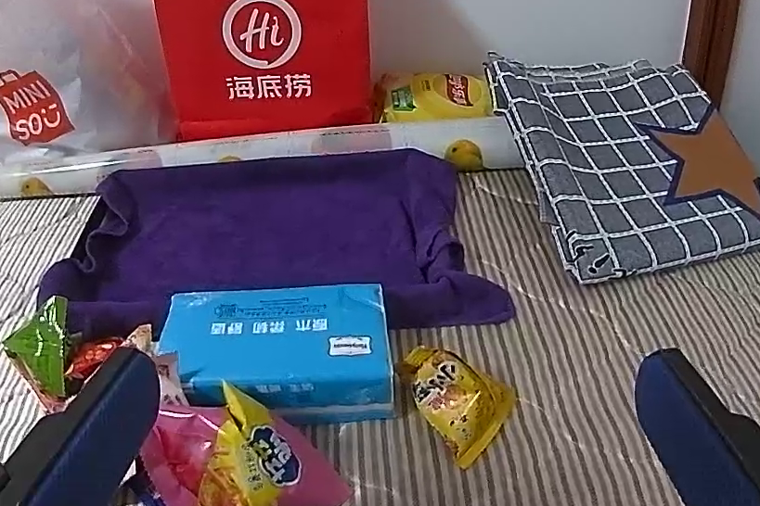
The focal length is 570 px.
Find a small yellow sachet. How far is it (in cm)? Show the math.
Location: (456, 399)
Edge pixels: (430, 429), (471, 364)
Span in pixels = sqrt((471 - 430)**2 + (429 - 364)**2) = 77 px
Physical span ~ 5.0 cm
Distance from the camera = focal length * physical span / span in pixels = 570 * 5.0 / 77 = 37.0 cm
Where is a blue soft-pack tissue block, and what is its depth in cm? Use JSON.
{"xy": [284, 348], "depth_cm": 34.8}
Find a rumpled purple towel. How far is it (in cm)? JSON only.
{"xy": [270, 237], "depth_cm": 52.8}
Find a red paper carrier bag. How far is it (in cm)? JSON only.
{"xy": [261, 19], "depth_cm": 56.2}
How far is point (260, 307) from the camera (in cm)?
37.8
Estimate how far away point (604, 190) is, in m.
0.529
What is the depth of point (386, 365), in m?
0.342
